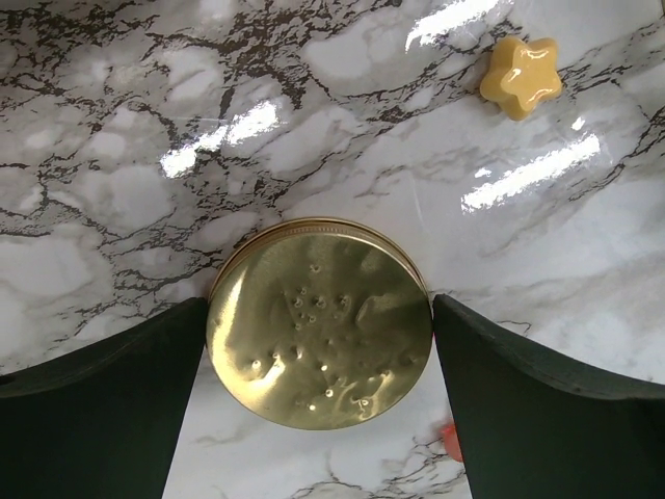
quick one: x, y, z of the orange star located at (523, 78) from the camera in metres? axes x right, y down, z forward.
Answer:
0.054, -0.051, 0.117
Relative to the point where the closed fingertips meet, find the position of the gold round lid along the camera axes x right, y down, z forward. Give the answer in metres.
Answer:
0.001, 0.003, -0.014
